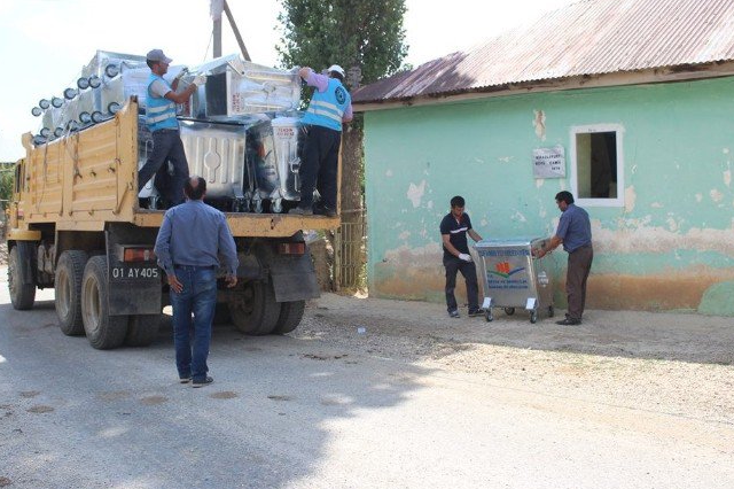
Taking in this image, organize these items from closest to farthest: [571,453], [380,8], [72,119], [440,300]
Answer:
1. [571,453]
2. [72,119]
3. [440,300]
4. [380,8]

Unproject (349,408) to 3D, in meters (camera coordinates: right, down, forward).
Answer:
(-0.13, 1.18, 5.96)

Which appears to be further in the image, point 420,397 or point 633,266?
point 633,266

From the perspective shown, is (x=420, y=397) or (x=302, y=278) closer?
(x=420, y=397)

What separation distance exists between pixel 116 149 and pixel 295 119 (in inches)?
74.2

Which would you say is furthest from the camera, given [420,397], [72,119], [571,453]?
[72,119]

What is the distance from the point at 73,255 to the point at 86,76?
220 cm

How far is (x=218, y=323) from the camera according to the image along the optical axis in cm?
1056

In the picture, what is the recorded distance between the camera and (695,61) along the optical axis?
9.38 m

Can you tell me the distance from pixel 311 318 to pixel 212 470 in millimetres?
6578

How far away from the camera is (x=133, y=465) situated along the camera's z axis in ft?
15.4

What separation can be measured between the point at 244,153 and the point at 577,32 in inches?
232

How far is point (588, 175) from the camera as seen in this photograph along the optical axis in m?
11.3

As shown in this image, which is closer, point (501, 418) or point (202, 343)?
point (501, 418)

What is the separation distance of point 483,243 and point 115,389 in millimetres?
5374

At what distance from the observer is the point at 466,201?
479 inches

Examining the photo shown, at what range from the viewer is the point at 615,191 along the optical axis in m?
11.5

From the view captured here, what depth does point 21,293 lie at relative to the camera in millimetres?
12236

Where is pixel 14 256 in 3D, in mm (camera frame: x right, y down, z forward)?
(-5287, 181, 12307)

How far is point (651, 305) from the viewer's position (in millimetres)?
10375

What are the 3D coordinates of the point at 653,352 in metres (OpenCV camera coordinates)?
(2.83, 1.07, 8.17)

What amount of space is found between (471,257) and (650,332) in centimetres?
276

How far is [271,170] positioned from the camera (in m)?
8.76
